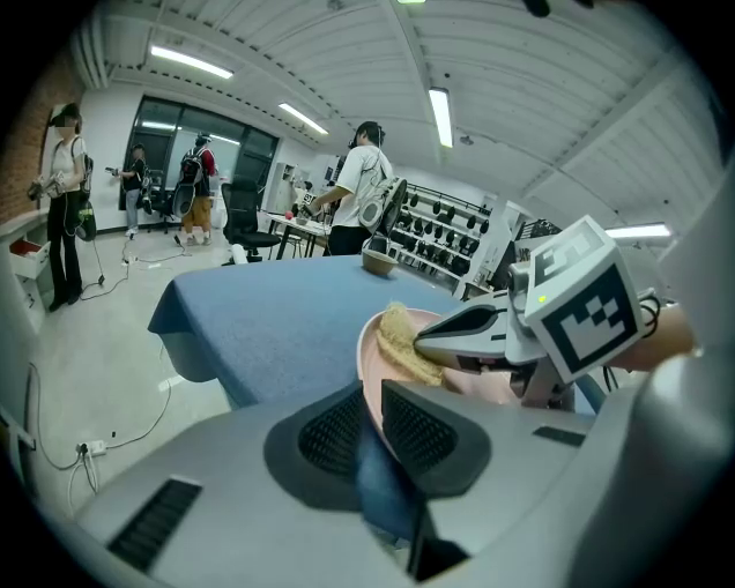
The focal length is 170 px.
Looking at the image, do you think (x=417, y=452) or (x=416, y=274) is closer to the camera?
(x=417, y=452)

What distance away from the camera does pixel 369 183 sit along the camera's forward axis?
1.02 metres

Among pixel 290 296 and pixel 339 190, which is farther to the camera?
pixel 339 190

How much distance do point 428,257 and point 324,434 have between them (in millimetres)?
3437

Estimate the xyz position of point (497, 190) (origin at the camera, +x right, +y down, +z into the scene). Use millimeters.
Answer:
(2553, -2047, 2649)

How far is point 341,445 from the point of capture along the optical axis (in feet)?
0.25

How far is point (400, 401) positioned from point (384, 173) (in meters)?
1.31

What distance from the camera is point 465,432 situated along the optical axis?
0.05 metres

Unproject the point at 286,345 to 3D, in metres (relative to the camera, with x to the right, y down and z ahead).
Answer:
(-0.079, 0.051, 0.156)

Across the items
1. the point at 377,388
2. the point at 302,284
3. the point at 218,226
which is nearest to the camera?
the point at 377,388

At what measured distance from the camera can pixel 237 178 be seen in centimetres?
146.6

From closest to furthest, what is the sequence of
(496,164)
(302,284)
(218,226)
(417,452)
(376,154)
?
(417,452)
(302,284)
(376,154)
(496,164)
(218,226)

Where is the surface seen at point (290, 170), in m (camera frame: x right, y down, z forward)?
(-1.906, -3.073, 3.582)

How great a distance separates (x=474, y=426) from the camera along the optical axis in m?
0.05

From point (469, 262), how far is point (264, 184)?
517.0 centimetres

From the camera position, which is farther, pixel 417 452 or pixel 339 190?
pixel 339 190

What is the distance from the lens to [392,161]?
3.39 meters

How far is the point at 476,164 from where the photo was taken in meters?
2.47

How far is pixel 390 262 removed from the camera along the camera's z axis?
48.9 centimetres

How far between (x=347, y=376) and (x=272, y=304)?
132 millimetres

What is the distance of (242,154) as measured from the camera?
9.333ft

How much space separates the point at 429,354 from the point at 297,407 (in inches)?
5.60

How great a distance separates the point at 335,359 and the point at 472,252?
11.164 feet
